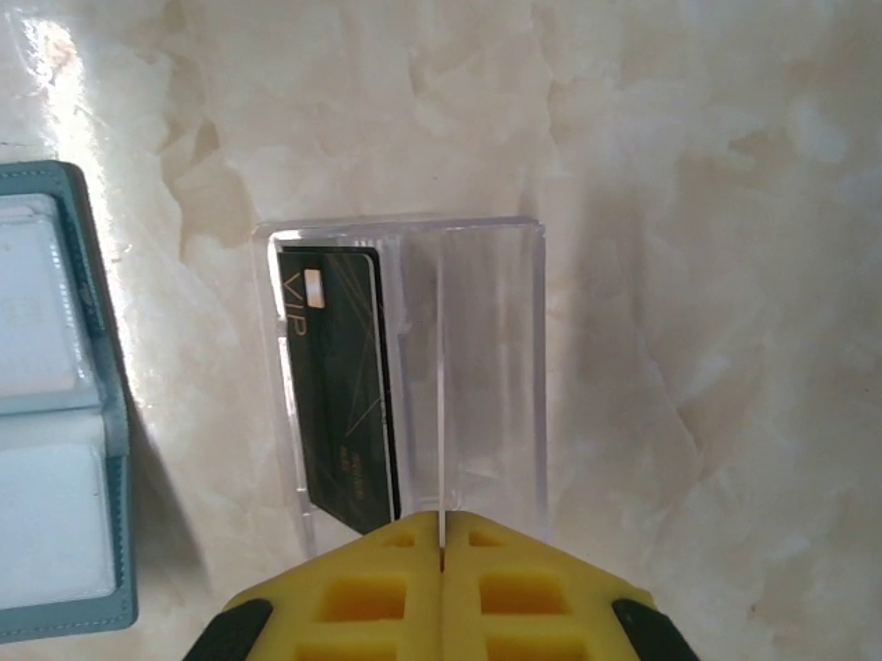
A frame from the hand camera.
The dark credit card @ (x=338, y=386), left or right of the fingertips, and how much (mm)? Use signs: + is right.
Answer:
-30
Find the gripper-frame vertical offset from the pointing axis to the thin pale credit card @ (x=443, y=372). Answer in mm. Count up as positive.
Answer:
-22
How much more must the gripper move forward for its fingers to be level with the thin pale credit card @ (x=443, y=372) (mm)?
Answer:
97
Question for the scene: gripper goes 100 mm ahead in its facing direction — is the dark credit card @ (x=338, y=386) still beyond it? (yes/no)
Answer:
no
